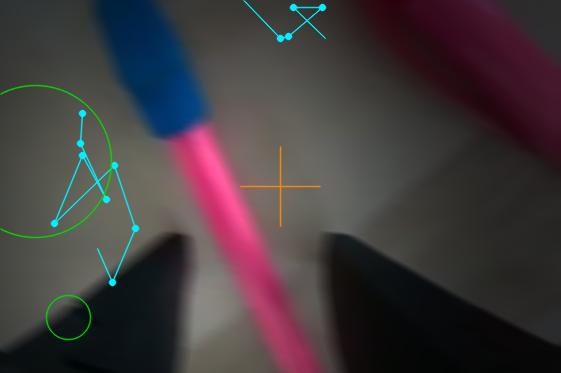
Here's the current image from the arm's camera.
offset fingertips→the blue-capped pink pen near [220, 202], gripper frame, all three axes 0.008 metres left, 0.018 metres up and 0.011 metres back from the fingertips.
